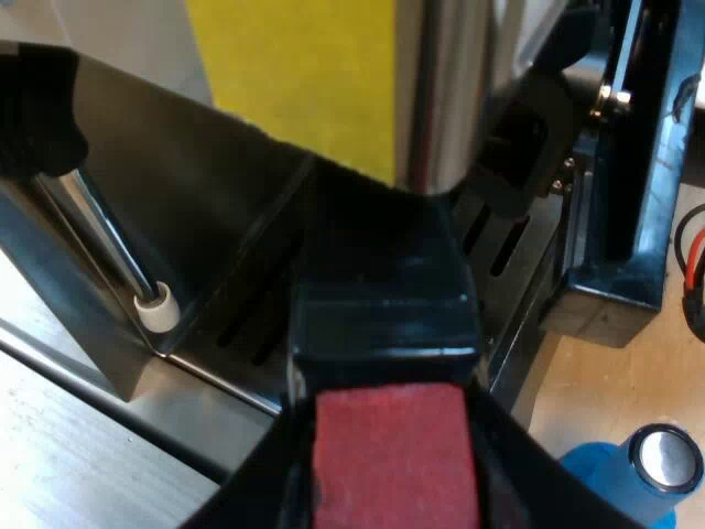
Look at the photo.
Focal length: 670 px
The nearer to the camera, of the steam wand located at (120,244) and the point at (441,103), is the point at (441,103).
Looking through the camera, the metal holder located at (441,99) is about 64 millimetres away.
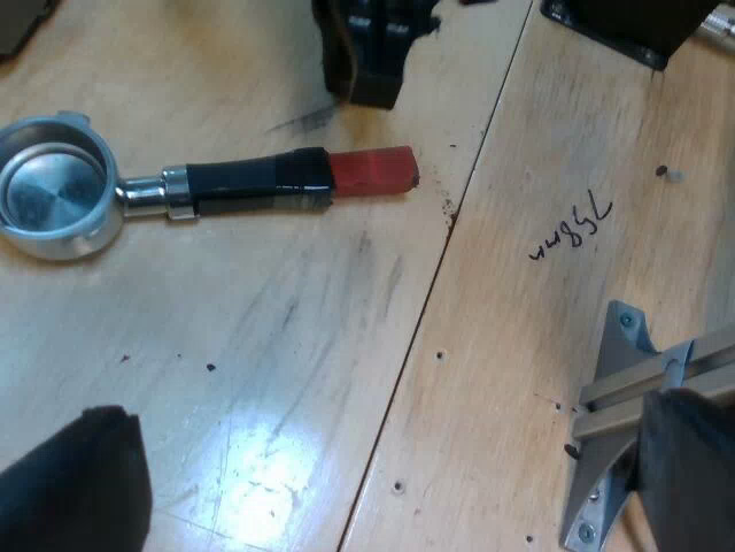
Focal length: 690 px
The nearer to the camera, of the metal bracket located at (620,378) and the point at (714,109), is the metal bracket located at (620,378).
Looking through the camera, the metal holder located at (230,186) is about 345 millimetres away.
